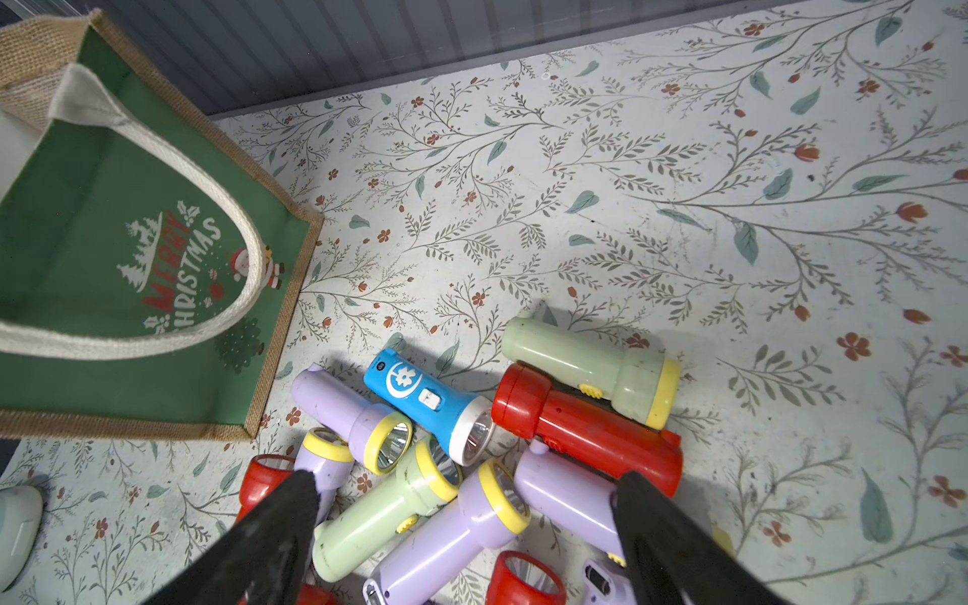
What camera-frame translation would place the blue flashlight seen at (451, 412) exactly where the green flashlight seen at (421, 486) is (left/right, up/down, forward/back)? No need to be exact.
Answer:
left 2 cm, down 4 cm and back 1 cm
Which way do you shift the gripper sideways to widen the gap between it and the lilac flashlight seen at (559, 488)?
Answer:
left
Hey, can you tell whether the red flashlight seen at (580, 429) is left or right of the gripper in this picture?
Answer:
right
